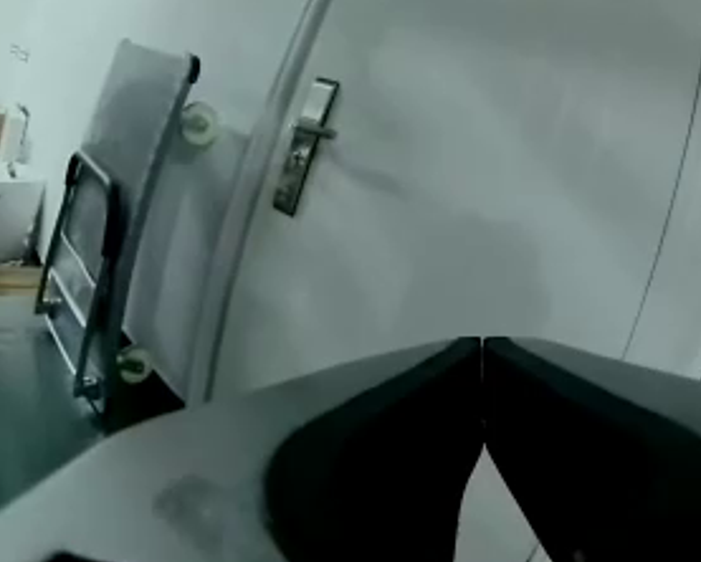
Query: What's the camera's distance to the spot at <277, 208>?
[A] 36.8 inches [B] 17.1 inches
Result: A
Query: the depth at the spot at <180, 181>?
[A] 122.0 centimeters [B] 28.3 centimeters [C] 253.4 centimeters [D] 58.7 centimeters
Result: A
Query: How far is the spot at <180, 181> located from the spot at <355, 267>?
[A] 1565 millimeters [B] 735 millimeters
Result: B
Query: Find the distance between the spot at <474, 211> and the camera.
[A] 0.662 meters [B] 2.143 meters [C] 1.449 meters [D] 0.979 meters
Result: A
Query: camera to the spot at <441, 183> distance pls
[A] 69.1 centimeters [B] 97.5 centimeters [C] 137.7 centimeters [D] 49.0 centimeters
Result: A
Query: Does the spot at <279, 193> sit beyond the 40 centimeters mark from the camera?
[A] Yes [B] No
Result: A
